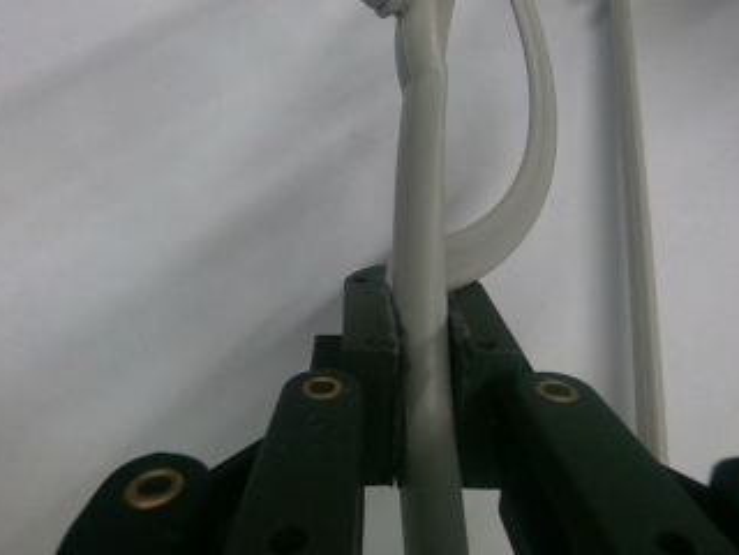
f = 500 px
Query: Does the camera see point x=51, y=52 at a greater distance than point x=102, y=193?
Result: yes
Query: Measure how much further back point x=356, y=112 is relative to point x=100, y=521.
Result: 0.140 m
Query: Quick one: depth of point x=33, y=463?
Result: 0.133 m
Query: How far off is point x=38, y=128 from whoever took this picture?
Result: 0.180 m
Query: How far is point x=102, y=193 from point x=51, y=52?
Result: 0.075 m
